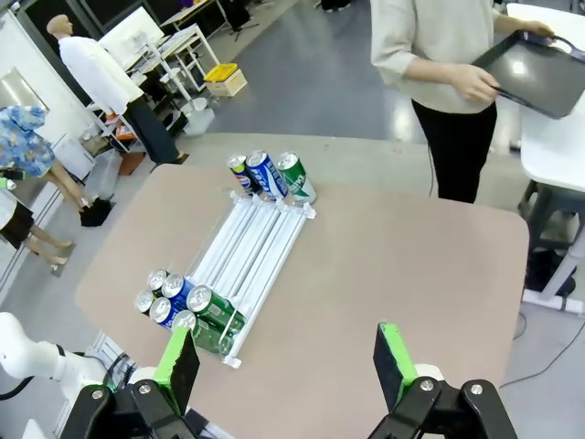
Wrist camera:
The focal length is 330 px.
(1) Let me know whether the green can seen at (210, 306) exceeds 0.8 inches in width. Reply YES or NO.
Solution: YES
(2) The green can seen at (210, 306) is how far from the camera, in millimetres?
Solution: About 553 millimetres
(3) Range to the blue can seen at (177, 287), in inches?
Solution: About 23.3 inches
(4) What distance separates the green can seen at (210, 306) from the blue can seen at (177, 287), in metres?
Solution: About 0.086 metres
